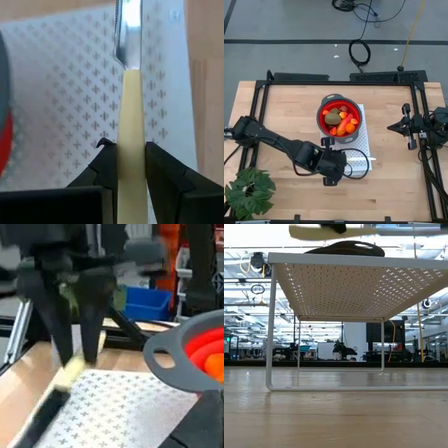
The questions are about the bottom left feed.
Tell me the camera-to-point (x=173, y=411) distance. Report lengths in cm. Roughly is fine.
I'd say 35 cm.
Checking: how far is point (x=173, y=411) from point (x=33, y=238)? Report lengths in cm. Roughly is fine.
It's about 20 cm.
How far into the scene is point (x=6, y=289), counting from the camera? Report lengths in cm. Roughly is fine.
36 cm.
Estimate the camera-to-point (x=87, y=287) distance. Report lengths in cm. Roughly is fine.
It's about 33 cm away.
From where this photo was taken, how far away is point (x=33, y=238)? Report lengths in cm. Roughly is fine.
The depth is 31 cm.
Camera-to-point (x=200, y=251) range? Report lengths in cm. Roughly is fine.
63 cm, roughly.
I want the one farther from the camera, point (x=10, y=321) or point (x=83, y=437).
Point (x=10, y=321) sits farther back.
